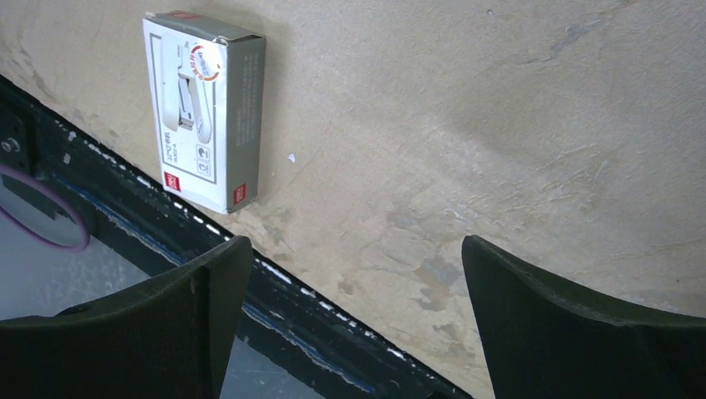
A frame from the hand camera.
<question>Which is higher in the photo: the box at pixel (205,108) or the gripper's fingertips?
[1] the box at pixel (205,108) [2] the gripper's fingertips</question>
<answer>1</answer>
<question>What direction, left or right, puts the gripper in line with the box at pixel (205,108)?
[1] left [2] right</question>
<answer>1</answer>
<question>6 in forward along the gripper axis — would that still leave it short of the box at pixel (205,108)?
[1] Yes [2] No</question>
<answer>2</answer>
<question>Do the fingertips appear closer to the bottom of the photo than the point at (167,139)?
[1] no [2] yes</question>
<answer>2</answer>
